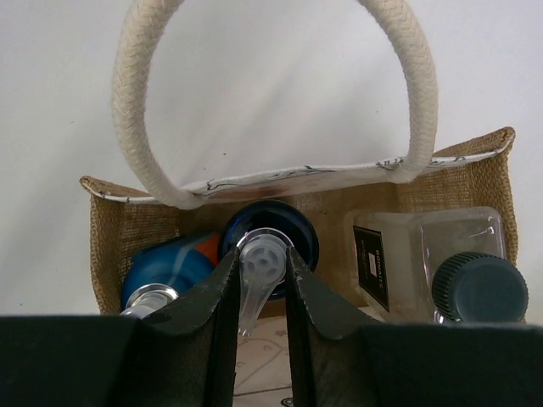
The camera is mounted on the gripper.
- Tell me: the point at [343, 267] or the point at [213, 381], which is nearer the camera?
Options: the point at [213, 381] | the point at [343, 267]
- the point at [213, 381]
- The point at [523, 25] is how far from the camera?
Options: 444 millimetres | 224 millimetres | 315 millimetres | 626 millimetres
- 315 millimetres
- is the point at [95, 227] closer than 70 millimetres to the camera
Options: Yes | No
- No
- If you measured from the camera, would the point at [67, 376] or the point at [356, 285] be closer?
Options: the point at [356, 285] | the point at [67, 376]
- the point at [67, 376]
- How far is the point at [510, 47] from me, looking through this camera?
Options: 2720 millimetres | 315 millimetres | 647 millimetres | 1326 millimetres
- 315 millimetres
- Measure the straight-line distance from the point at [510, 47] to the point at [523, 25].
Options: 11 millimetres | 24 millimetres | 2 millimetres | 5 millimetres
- 24 millimetres
